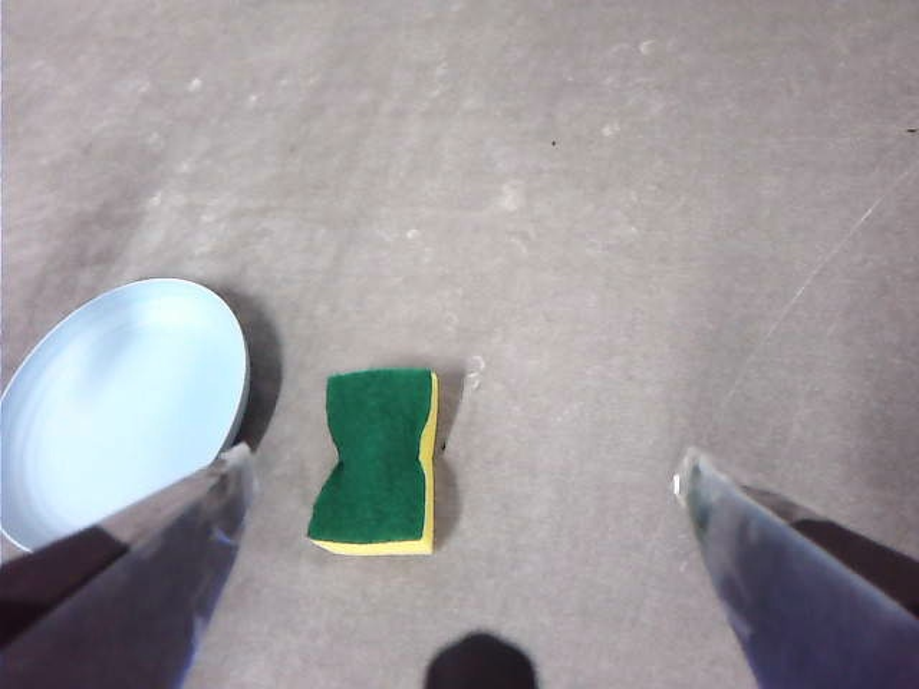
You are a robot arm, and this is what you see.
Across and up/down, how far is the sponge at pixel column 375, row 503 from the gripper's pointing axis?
left 51 mm and down 134 mm
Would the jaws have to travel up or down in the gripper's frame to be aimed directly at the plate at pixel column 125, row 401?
down
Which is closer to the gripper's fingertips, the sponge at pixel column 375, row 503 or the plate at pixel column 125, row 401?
the sponge
